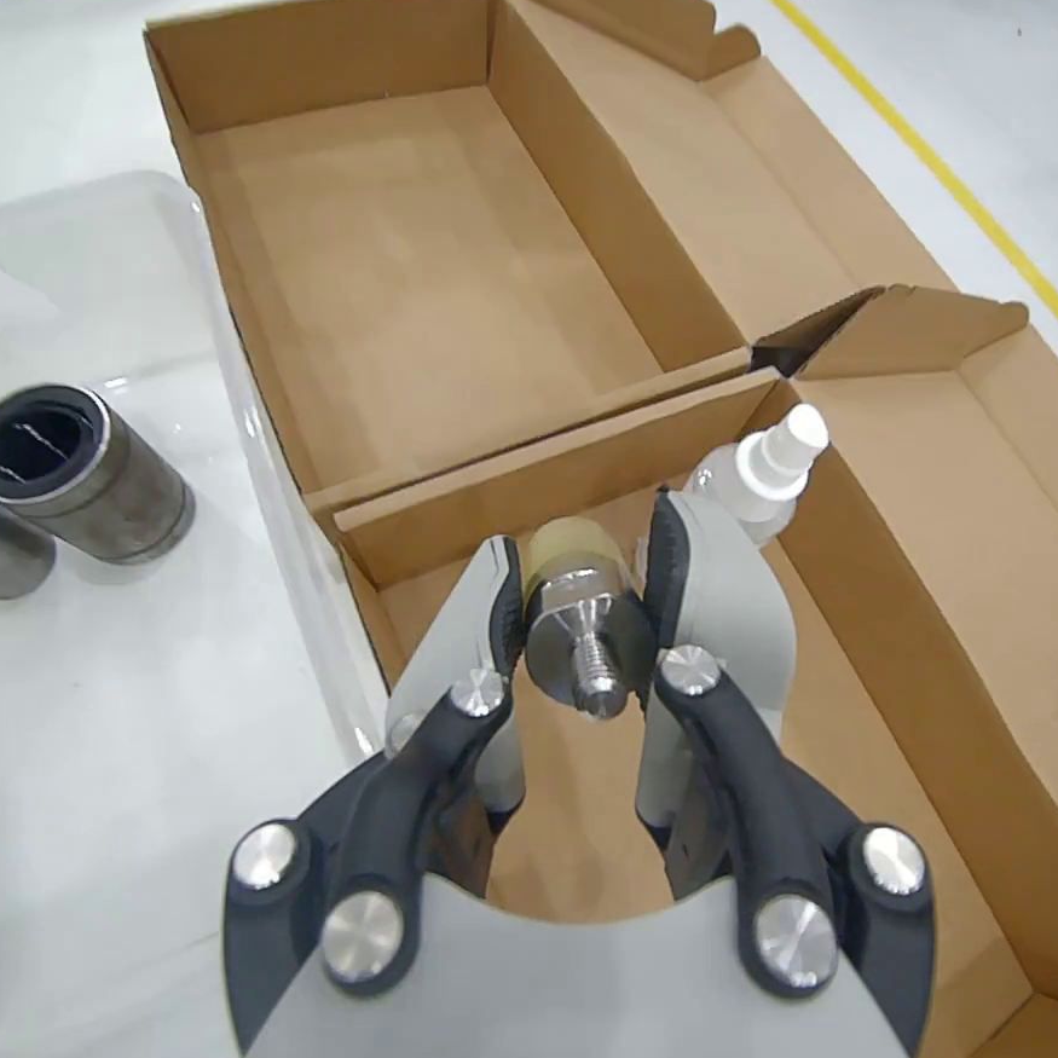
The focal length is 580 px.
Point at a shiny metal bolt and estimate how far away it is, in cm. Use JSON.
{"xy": [364, 929], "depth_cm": 5.6}
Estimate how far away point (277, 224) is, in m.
0.338
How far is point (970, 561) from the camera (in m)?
0.274
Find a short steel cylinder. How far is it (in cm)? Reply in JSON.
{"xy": [111, 512], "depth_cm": 22.4}
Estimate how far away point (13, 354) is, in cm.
25.2
